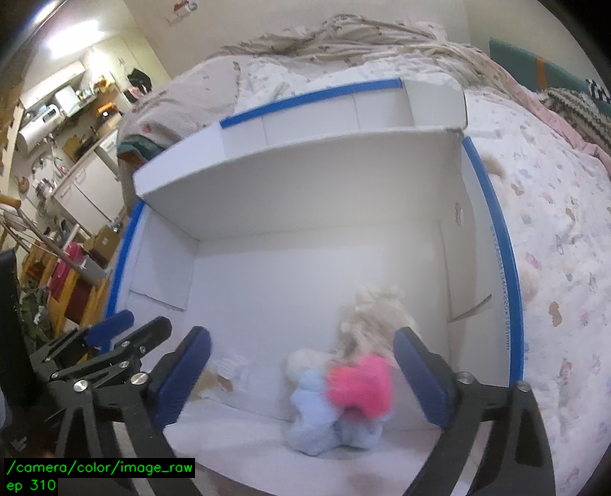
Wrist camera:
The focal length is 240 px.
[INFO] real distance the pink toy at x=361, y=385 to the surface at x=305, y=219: 180 mm.
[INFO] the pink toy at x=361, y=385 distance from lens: 135 mm.
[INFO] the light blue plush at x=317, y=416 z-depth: 131 mm.
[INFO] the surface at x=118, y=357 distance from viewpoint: 102 mm.
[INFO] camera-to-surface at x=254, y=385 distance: 223 mm.
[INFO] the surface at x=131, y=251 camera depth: 215 mm.
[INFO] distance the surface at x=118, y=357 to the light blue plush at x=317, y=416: 133 mm.
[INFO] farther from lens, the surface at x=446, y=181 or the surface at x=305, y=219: The surface at x=305, y=219.
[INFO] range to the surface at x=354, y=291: 229 mm.
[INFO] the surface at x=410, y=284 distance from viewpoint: 213 mm.
